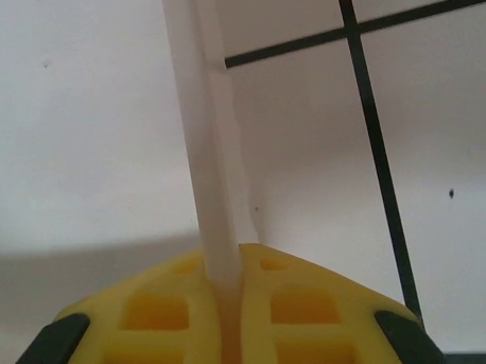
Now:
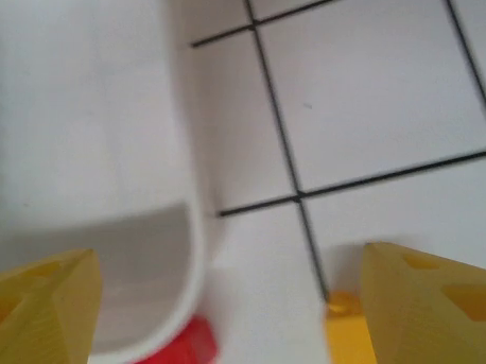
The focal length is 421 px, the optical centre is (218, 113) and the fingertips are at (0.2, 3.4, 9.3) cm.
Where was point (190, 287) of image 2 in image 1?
out of view
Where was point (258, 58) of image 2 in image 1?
[360, 94]
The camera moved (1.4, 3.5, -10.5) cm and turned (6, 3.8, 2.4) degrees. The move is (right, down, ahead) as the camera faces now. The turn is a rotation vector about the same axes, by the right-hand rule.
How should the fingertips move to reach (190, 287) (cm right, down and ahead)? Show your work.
In image 1: out of view, so can't triangulate
Depth ≈ 16.5 cm
Right of the camera = (x − centre x) × depth / focal length = (190 − 218) × 16.5 / 421 = -1.1 cm
Down from the camera = (y − centre y) × depth / focal length = (287 − 113) × 16.5 / 421 = 6.8 cm
Offset = (right, down, depth) − fingertips = (-1.1, 6.8, 16.5) − (0.2, 3.4, 9.3) = (-1.3, 3.4, 7.2) cm
Between the fingers? no
